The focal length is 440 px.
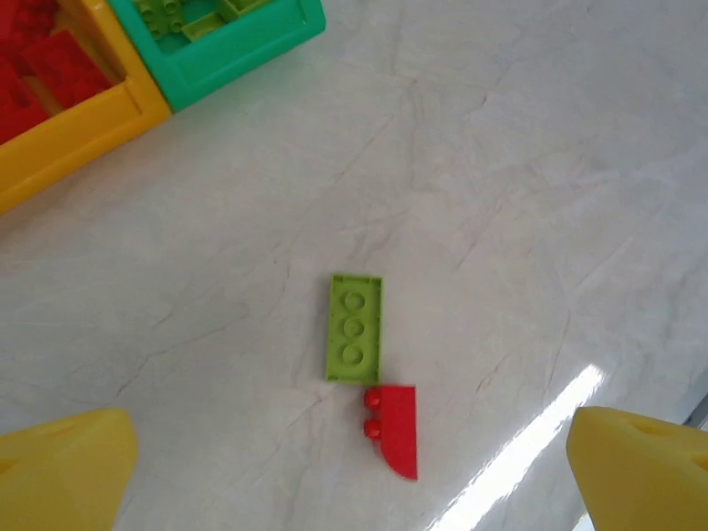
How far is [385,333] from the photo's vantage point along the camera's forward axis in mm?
268

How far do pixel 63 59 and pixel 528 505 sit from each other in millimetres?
392

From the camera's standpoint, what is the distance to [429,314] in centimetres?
27.5

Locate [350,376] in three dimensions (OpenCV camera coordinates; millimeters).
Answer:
(1, 63, 250)

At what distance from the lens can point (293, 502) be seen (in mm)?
238

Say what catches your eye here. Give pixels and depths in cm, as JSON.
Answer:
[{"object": "lime plate", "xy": [355, 328], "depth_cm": 25.9}]

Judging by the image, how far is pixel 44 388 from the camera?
24.2 cm

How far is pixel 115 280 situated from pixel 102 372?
0.05m

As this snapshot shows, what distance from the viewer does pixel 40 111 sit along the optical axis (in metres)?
0.26

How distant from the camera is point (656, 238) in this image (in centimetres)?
30.6

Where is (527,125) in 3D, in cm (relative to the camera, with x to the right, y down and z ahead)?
(13.4, -10.5, 32.2)

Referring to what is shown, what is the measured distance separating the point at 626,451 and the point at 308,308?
207 mm

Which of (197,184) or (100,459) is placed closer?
(100,459)

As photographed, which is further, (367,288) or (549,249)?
(549,249)

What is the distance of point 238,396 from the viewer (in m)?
0.25

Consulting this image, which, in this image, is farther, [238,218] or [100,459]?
[238,218]

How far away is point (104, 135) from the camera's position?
0.827ft

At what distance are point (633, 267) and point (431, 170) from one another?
0.15 m
